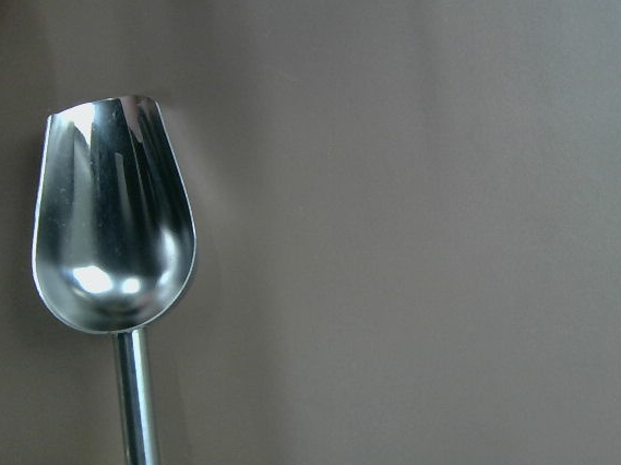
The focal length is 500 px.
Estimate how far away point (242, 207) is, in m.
0.336
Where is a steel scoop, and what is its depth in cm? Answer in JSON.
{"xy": [112, 234], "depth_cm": 31.3}
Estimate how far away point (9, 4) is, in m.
0.328
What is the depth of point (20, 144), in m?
0.332
